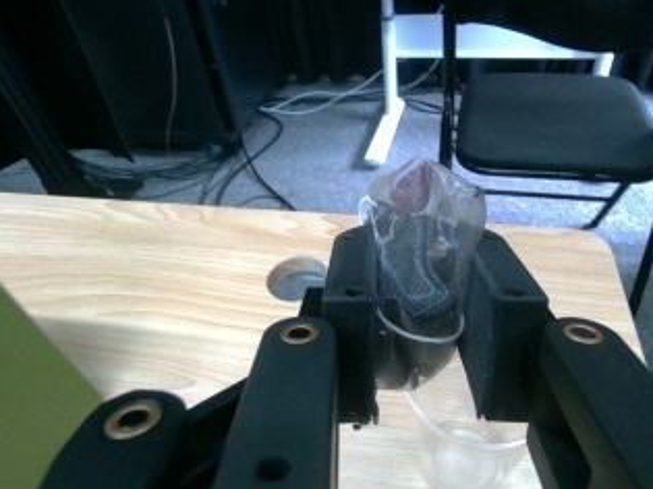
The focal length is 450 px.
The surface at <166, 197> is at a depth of 159.3cm.
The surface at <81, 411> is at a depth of 28.9cm.
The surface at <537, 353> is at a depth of 7.3cm.
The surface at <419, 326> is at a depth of 8.9cm.
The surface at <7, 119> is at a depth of 135.4cm.
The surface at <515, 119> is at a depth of 85.2cm.
